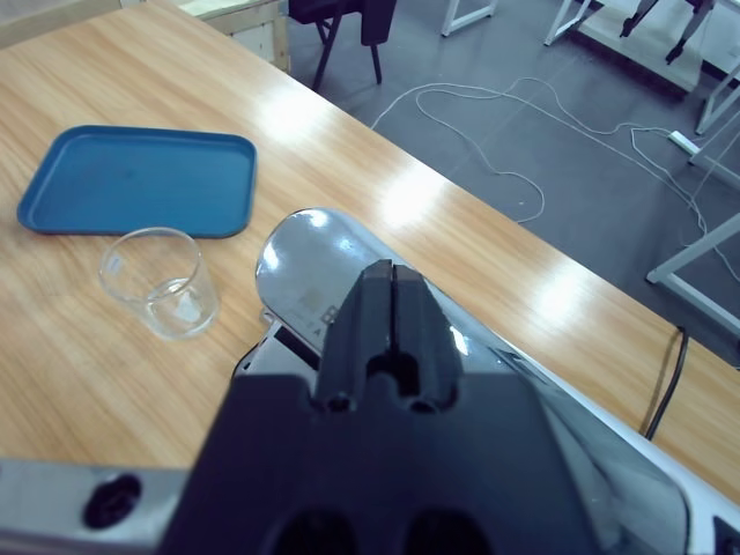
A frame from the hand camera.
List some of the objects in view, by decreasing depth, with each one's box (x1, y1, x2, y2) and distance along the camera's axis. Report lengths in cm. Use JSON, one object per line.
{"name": "white power strip", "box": [668, 131, 700, 156], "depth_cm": 224.8}
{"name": "blue tray", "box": [17, 126, 257, 237], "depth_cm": 39.6}
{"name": "clear glass cup", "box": [98, 228, 219, 339], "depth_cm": 34.8}

